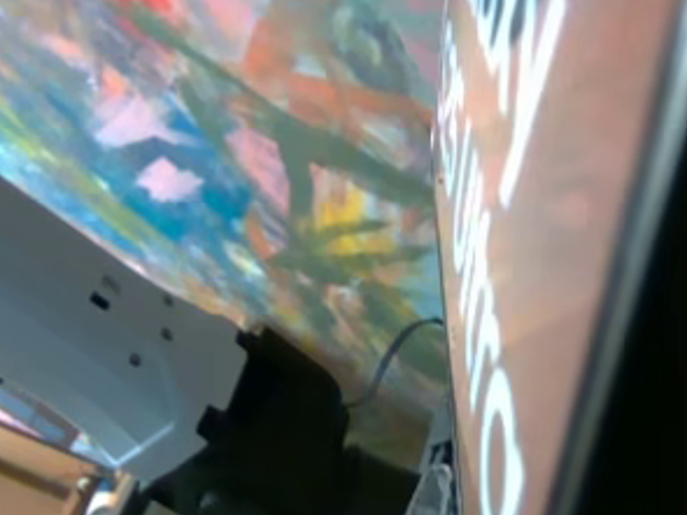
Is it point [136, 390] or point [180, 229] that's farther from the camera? point [180, 229]
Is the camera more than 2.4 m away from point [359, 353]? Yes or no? No
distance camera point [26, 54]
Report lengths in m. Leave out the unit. 1.20
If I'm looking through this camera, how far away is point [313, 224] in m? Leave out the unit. 1.29
